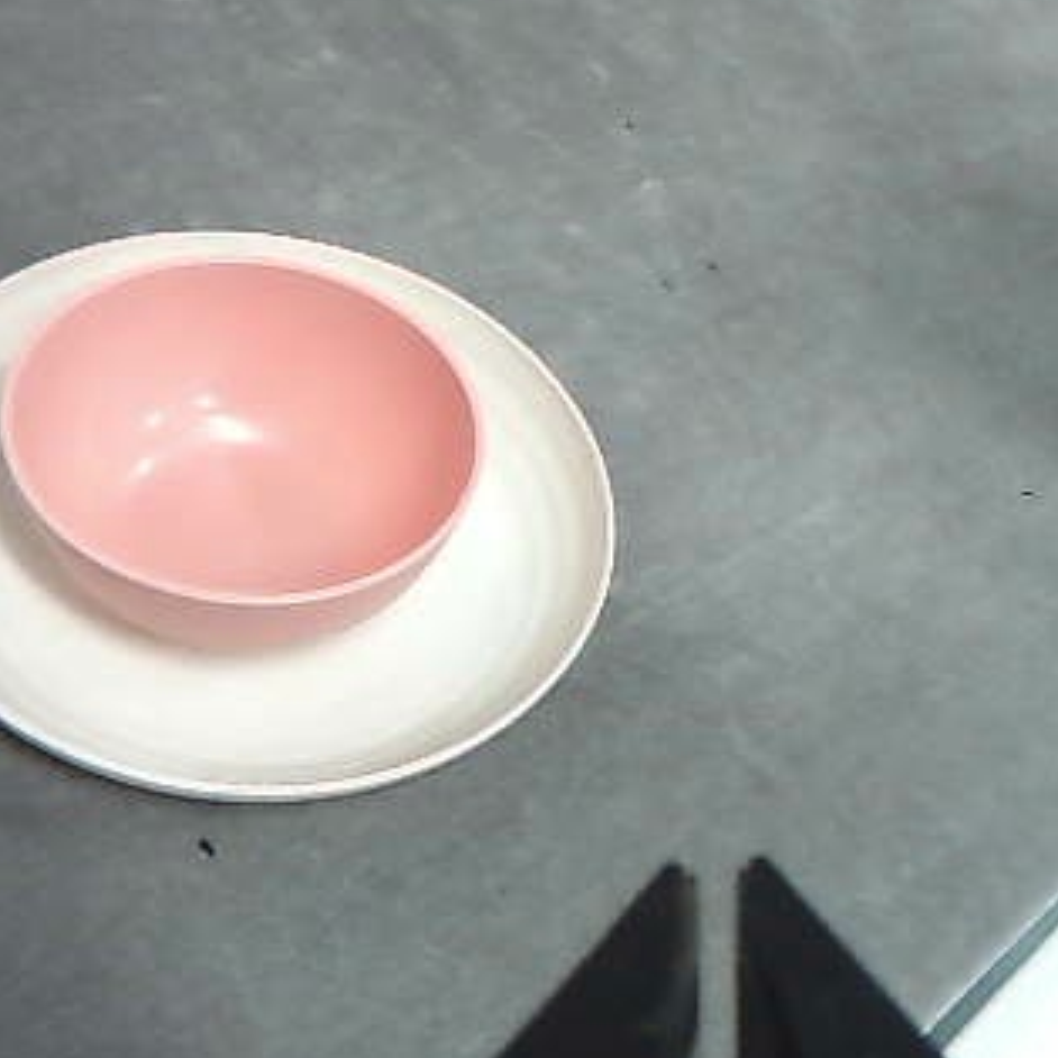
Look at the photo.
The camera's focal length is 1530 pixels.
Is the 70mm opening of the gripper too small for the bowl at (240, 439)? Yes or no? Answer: Yes
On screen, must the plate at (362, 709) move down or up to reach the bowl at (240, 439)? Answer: up
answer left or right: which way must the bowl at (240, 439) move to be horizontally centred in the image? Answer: right
